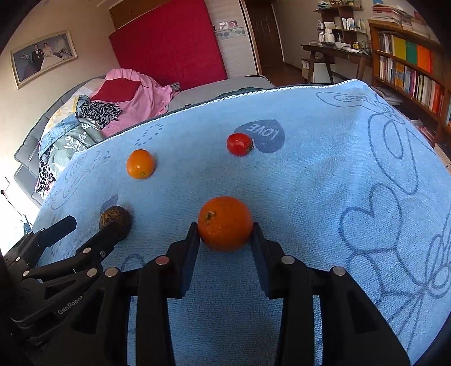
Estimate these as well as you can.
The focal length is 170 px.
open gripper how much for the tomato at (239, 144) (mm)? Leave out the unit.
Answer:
28
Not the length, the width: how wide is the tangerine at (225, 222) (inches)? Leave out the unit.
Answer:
1.4
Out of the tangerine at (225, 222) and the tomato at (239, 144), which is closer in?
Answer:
tangerine
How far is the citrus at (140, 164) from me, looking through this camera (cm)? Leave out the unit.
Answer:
18.6
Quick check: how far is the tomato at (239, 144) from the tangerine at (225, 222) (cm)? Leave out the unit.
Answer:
9.7
